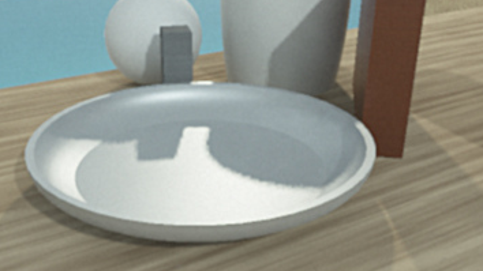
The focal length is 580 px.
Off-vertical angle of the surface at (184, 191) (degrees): 90
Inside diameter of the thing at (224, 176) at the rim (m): 0.166
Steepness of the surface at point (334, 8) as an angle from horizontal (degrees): 88
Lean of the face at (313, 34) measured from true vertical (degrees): 3
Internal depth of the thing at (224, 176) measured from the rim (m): 0.018
